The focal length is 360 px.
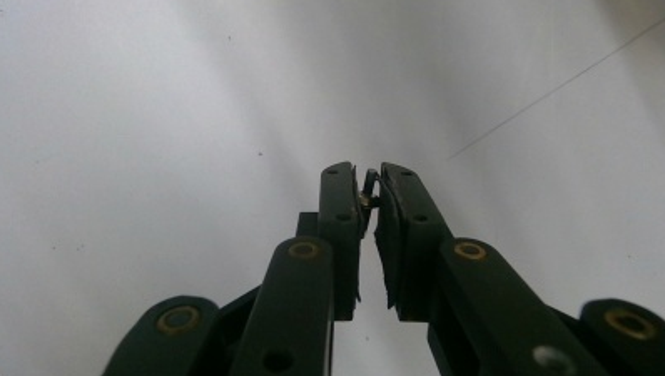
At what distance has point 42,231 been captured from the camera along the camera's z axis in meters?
0.15

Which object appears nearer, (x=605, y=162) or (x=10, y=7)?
(x=10, y=7)

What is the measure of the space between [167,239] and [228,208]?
28 mm

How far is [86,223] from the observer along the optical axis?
14.8 cm

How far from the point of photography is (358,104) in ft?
0.50

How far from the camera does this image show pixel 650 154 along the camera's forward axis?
0.16m

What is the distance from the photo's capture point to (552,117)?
0.514 ft

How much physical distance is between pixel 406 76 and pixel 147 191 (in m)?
0.12

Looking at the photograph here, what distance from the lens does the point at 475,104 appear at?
154 mm

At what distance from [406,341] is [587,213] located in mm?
100

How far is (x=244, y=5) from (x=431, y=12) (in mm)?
77

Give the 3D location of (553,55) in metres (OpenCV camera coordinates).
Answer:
(0.095, -0.057, 0.154)

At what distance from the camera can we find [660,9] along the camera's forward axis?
0.15 meters

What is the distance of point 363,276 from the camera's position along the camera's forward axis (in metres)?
0.16

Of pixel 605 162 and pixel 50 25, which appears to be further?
pixel 605 162

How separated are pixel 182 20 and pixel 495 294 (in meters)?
0.15

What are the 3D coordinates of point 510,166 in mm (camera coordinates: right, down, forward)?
(78, -10, 158)

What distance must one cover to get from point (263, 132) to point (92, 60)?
0.07m

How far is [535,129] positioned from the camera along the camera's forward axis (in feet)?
0.51

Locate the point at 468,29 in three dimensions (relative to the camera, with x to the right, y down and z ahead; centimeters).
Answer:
(5.7, -6.7, 15.1)
